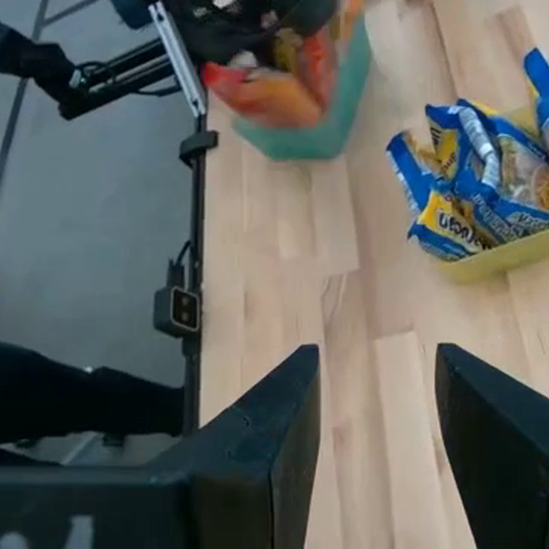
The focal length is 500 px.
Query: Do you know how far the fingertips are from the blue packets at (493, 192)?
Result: 29.2 centimetres
